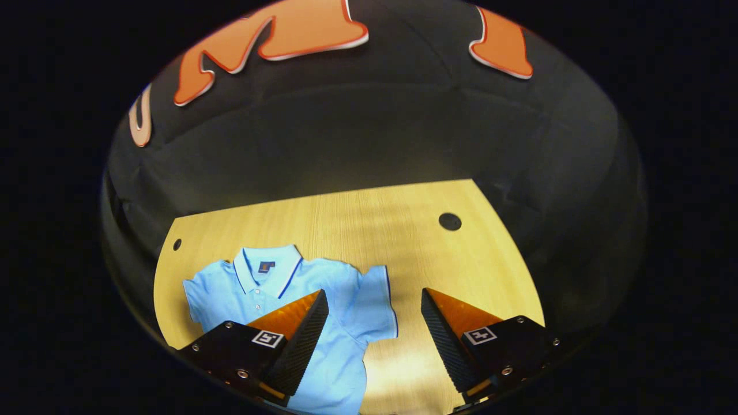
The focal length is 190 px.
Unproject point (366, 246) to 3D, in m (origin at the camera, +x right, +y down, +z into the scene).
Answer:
(-0.007, 0.078, 0.358)

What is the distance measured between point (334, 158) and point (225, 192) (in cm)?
34.4

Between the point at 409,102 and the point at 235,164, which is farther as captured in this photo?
the point at 235,164

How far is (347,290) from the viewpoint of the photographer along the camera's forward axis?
29.3 cm

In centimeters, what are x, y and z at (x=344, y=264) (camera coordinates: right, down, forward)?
(-4.8, 11.0, 33.1)

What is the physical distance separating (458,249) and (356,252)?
203 millimetres

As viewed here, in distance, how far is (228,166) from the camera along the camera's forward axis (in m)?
0.317

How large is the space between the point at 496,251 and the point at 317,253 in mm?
372

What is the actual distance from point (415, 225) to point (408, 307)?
0.195 m

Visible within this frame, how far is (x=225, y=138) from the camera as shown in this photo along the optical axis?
24.4 cm

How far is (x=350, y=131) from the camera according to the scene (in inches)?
11.50

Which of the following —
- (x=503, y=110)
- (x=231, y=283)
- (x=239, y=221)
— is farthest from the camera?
(x=239, y=221)

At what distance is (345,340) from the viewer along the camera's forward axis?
0.735 ft

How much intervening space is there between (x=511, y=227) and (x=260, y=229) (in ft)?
2.497

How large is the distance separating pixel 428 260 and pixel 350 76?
0.373 meters

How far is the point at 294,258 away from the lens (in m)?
0.331

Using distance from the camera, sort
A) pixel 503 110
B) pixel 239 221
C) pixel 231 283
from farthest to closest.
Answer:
pixel 239 221
pixel 231 283
pixel 503 110

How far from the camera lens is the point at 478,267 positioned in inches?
11.64

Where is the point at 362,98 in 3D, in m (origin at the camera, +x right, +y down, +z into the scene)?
(-0.012, -0.198, 0.234)

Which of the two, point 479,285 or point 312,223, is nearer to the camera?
point 479,285

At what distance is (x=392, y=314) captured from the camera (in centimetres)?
25.3

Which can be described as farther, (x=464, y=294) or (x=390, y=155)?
(x=390, y=155)

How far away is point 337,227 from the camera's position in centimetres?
39.7
